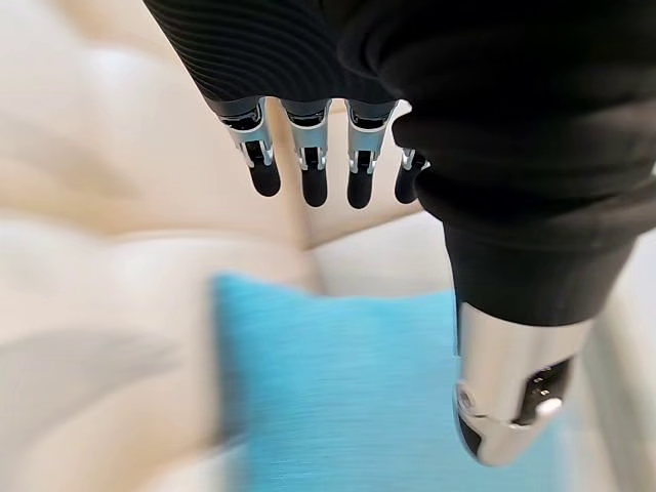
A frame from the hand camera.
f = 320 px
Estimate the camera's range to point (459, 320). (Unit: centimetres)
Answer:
~7.2 centimetres
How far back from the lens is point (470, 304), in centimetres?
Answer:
~6.7 centimetres
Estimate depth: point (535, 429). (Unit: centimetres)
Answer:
~7.4 centimetres
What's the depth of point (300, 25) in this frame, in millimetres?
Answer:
~66 millimetres
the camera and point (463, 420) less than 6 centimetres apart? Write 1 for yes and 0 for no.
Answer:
0
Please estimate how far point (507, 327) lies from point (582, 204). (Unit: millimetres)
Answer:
~25 millimetres
